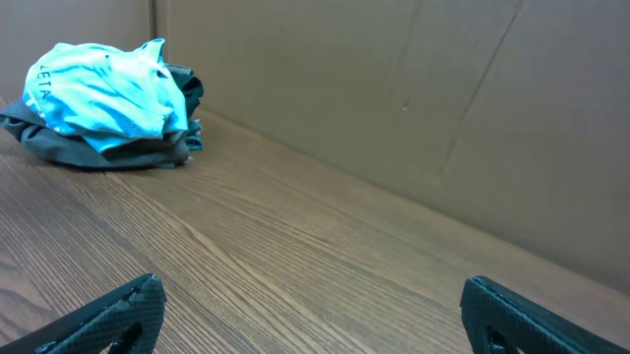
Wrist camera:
<question>From where this photo was taken, how far away is the spot at pixel (x=507, y=331)?</question>
<answer>Close to 74mm.</answer>
<question>How far back from the lens is the spot at pixel (x=16, y=230)?</question>
<answer>Approximately 345mm.</answer>
<question>The spot at pixel (x=99, y=289) vs the spot at pixel (x=598, y=59): is the first one farther from the camera?</question>
<answer>no</answer>
